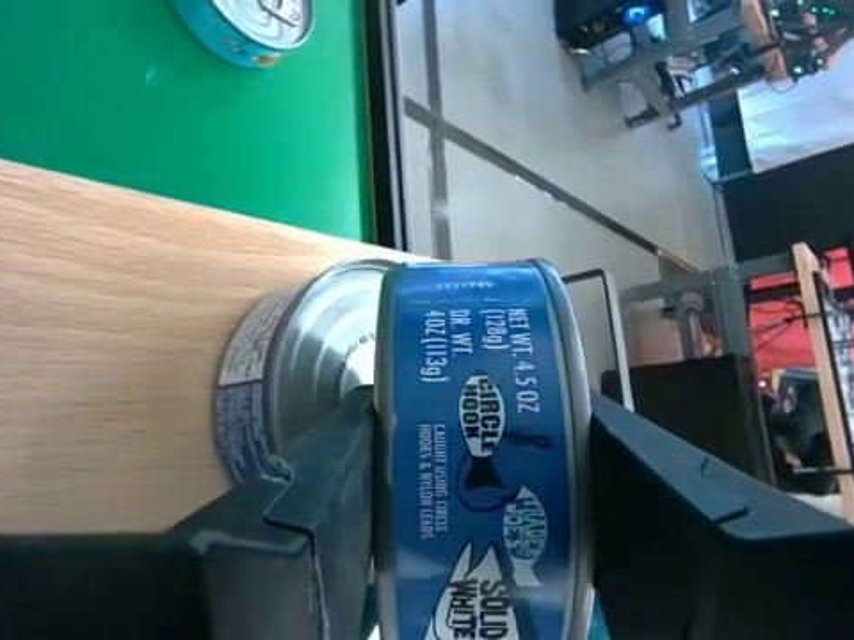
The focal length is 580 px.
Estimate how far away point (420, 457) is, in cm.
8.6
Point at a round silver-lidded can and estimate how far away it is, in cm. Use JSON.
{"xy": [298, 358], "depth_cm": 15.1}
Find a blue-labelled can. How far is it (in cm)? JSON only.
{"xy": [484, 544], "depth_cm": 8.4}
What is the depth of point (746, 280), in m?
2.738
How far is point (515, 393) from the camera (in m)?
0.088
